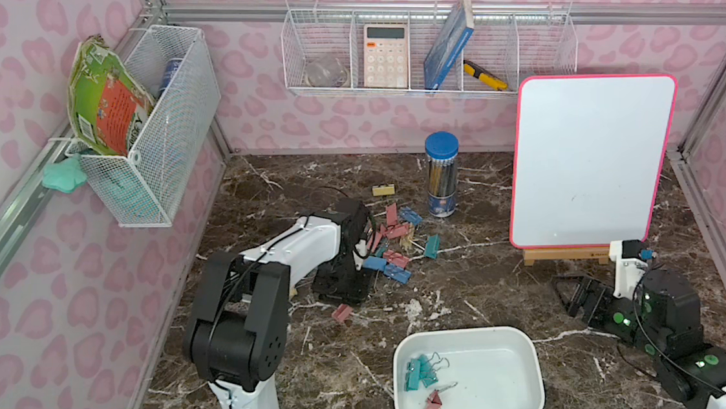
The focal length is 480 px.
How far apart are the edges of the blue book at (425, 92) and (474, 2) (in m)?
0.20
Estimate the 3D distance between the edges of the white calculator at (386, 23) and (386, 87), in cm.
12.9
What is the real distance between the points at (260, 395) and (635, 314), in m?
0.51
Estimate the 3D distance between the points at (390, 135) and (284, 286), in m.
0.77
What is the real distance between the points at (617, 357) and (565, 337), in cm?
9.6
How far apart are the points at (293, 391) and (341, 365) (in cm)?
9.3
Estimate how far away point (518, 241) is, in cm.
98.2
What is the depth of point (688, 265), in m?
1.02
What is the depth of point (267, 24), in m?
1.01
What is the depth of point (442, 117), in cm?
120.3
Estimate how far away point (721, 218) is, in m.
1.15
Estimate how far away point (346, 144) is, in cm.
126.4
